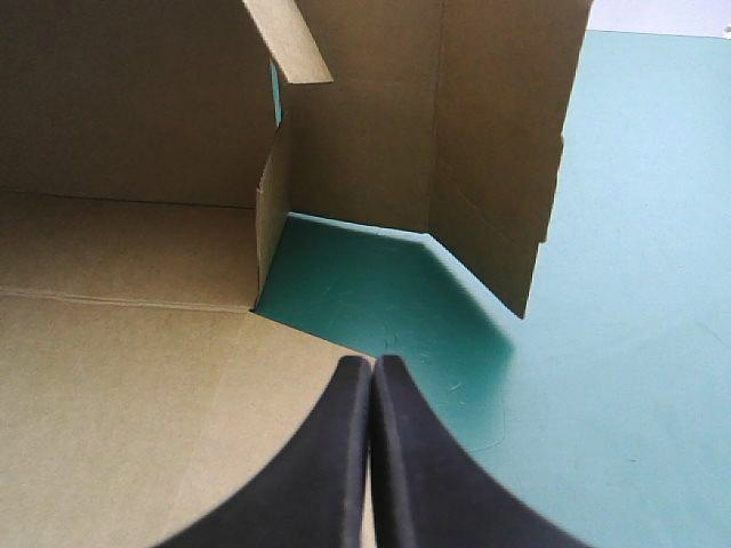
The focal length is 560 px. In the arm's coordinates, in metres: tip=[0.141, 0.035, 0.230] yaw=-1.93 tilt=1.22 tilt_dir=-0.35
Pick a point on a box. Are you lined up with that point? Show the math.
Box: pixel (153, 179)
Spot straight below the gripper: below the image
Error right in the image: about -0.155 m
Error up in the image: about 0.263 m
Image right, in the arm's axes = (cos(yaw), sin(yaw)) = (cos(-1.93), sin(-1.93)) = (-0.352, -0.936)
Image up, in the arm's axes = (-sin(yaw), cos(yaw)) = (0.936, -0.352)
Move = error right * image right + error up * image up = -0.155 * (-0.352, -0.936) + 0.263 * (0.936, -0.352) = (0.301, 0.053) m
New position = tip + move = (0.141, 0.035) + (0.301, 0.053) = (0.442, 0.088) m
Length of the move = sqrt(0.301^2 + 0.053^2) = 0.306 m
Lined up (within 0.02 m)? 0.306 >= 0.02, so no
